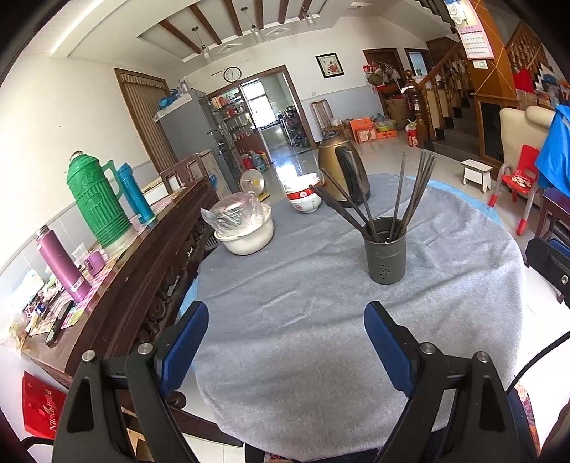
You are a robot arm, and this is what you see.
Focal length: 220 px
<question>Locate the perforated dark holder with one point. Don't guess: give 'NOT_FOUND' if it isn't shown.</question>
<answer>(385, 251)</answer>
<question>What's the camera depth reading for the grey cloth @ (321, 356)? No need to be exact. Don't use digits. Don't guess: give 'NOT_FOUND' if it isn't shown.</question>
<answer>three hundred seven millimetres</answer>
